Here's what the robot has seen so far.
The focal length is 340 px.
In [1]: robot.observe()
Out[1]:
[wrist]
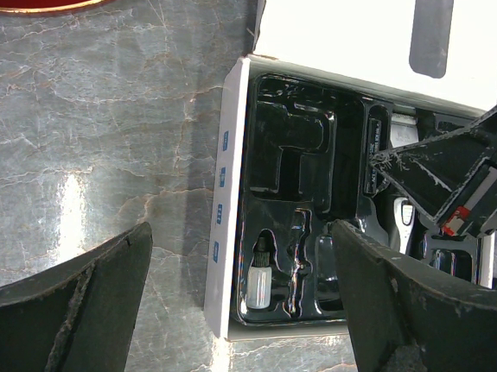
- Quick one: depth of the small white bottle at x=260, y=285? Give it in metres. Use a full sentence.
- The range from the camera to the small white bottle at x=260, y=285 is 0.256 m.
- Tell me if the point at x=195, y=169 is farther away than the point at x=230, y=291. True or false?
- true
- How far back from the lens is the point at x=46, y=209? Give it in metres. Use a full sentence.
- In this image, the depth of the point at x=46, y=209 is roughly 0.255 m.
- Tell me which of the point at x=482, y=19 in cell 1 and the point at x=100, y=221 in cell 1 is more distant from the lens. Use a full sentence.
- Ranking the point at x=482, y=19 in cell 1 and the point at x=100, y=221 in cell 1 by depth, the farther comes out as the point at x=482, y=19 in cell 1.
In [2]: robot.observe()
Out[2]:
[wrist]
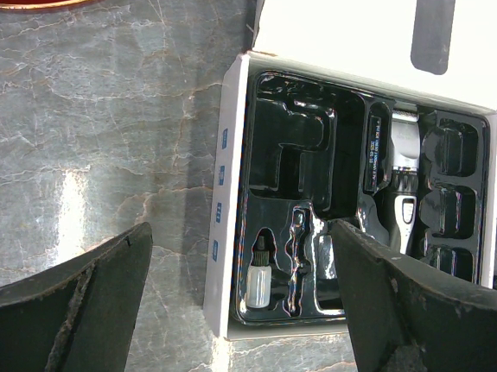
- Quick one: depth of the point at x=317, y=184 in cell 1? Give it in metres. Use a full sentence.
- The camera is separated from the point at x=317, y=184 in cell 1 by 0.315 m.
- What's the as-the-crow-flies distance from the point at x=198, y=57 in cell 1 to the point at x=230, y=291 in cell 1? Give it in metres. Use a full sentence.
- The Euclidean distance from the point at x=198, y=57 in cell 1 to the point at x=230, y=291 in cell 1 measures 0.197 m.
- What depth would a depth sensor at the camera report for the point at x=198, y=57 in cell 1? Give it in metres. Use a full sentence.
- The range from the camera to the point at x=198, y=57 in cell 1 is 0.295 m.
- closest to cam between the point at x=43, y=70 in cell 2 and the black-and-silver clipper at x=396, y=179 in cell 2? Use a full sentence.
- Of the point at x=43, y=70 in cell 2 and the black-and-silver clipper at x=396, y=179 in cell 2, the shallower in depth is the point at x=43, y=70 in cell 2.
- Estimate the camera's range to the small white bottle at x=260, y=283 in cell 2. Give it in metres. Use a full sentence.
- The camera is separated from the small white bottle at x=260, y=283 in cell 2 by 0.255 m.
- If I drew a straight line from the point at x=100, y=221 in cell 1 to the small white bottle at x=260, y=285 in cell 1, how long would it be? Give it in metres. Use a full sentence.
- Measured in 3D, the distance from the point at x=100, y=221 in cell 1 to the small white bottle at x=260, y=285 in cell 1 is 0.136 m.
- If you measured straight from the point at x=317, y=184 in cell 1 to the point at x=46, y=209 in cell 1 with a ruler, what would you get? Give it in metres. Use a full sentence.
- In the real scene, the point at x=317, y=184 in cell 1 and the point at x=46, y=209 in cell 1 are separated by 0.227 m, point to point.
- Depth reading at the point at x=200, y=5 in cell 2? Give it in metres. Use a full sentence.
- The point at x=200, y=5 in cell 2 has a depth from the camera of 0.292 m.
